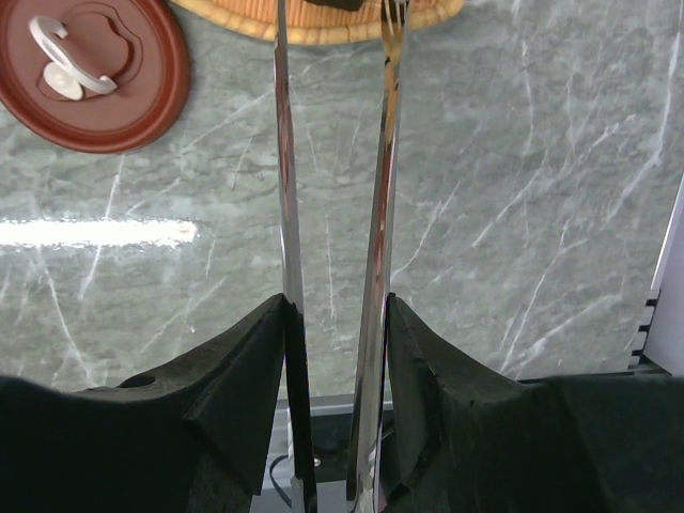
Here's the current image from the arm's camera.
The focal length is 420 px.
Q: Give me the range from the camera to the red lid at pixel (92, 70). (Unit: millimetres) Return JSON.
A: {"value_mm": 251}
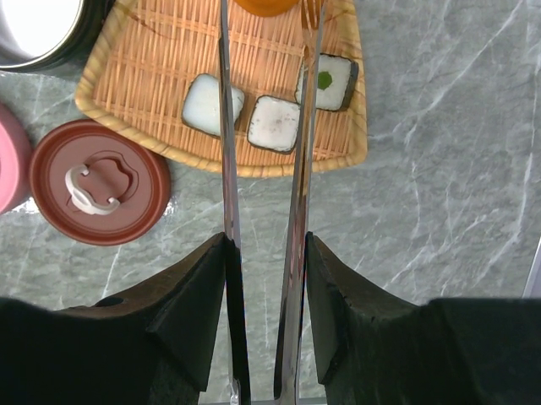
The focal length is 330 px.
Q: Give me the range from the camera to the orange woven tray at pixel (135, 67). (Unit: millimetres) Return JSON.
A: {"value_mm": 258}
